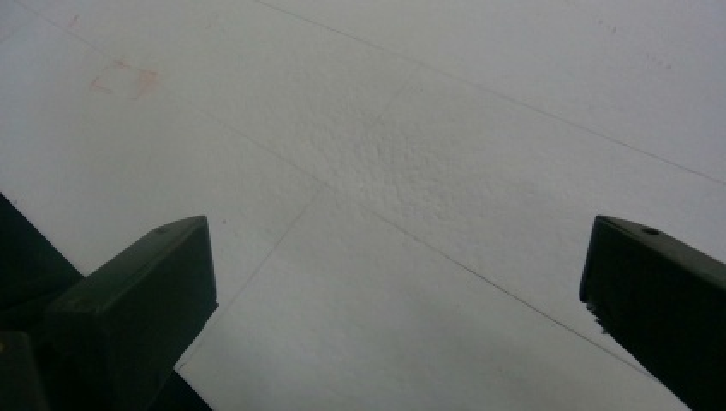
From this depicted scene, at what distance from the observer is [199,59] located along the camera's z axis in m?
0.249

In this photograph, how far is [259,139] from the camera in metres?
0.214

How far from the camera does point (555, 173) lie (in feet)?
0.587

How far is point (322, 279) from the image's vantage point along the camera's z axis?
0.572 ft

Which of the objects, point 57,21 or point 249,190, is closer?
point 249,190

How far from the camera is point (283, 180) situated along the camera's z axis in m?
0.200

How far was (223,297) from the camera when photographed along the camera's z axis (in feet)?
0.585

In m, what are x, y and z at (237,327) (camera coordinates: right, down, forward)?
(-0.058, 0.057, 0.171)

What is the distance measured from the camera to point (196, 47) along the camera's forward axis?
0.255m

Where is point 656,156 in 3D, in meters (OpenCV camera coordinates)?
(0.139, -0.023, 0.175)

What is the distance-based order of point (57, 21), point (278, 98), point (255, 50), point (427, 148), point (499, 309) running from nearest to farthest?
point (499, 309) → point (427, 148) → point (278, 98) → point (255, 50) → point (57, 21)

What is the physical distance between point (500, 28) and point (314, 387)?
0.722ft

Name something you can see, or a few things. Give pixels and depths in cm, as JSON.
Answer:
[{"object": "bare tabletop", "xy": [411, 172], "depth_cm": 19.0}]

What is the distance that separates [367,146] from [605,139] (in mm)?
118

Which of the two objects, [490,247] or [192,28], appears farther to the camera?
[192,28]

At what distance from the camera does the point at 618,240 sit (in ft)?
0.258

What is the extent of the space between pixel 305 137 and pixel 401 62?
74 mm

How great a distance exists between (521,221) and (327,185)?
96 mm
